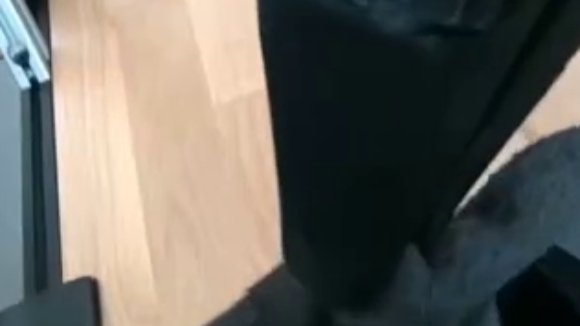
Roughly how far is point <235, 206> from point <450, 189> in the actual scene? I'd say 23.2 cm.
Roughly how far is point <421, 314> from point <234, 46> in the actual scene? I'd say 28.7 cm.
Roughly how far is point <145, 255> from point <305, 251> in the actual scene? I'd say 23.2 cm.
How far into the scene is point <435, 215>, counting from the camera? About 6.6 cm.
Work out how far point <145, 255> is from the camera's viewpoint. Somewhere near 29.4 cm.
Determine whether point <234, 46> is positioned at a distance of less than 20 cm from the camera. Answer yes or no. no
